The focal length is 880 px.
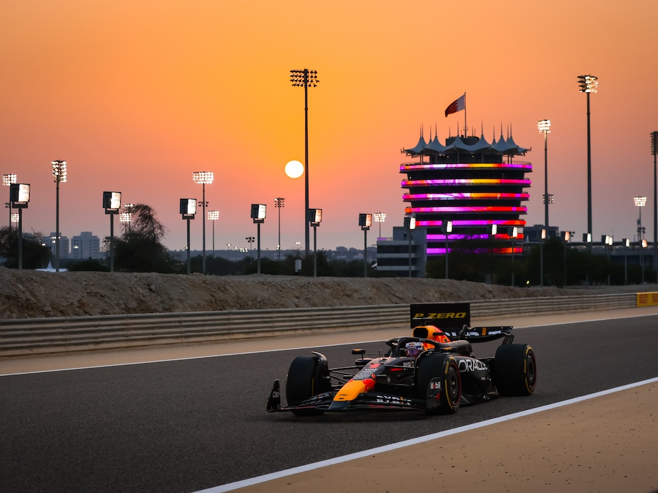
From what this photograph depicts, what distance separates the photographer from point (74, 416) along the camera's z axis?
10195 millimetres

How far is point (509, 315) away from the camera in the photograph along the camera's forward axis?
34.7 m

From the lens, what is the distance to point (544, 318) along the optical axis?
1363 inches

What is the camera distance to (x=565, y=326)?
29727 millimetres

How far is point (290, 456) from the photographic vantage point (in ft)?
25.4

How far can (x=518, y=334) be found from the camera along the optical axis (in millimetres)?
25353

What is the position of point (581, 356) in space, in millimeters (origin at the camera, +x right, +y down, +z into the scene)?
(5206, 2273, 18137)

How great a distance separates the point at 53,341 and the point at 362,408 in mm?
11186

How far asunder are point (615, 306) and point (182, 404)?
3593cm

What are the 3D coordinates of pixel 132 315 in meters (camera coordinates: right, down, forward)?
(-4.60, 1.62, 20.69)

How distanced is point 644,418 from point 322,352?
10.5 m

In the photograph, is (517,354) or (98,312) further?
(98,312)

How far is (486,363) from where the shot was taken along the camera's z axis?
12012 mm

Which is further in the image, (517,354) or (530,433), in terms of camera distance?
(517,354)

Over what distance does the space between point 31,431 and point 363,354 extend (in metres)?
4.05

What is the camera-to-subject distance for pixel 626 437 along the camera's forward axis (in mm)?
8246

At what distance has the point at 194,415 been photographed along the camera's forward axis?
1028 cm

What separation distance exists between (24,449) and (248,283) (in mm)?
30129

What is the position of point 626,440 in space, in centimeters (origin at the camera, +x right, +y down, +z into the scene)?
(272, 178, 804)

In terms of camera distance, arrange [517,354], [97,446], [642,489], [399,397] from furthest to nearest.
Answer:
[517,354] > [399,397] > [97,446] > [642,489]

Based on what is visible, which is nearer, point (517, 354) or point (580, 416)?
point (580, 416)

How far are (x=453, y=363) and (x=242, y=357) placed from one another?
870 centimetres

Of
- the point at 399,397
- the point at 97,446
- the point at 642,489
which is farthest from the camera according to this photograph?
the point at 399,397
